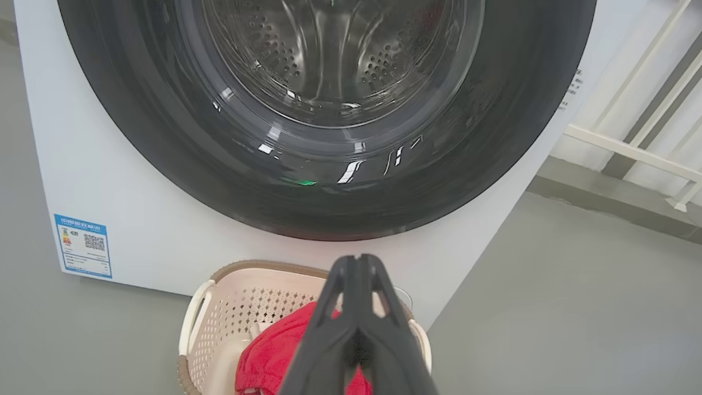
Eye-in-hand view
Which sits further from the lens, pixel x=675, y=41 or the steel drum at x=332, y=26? pixel x=675, y=41
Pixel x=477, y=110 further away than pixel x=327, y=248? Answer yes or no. No
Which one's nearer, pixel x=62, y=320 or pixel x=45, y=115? pixel x=45, y=115
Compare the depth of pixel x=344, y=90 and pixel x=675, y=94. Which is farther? pixel x=675, y=94
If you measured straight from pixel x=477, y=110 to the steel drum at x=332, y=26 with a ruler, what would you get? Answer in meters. 0.191
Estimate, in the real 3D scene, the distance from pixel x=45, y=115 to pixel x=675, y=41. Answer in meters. 1.851
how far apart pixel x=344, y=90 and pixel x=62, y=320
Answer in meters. 0.535
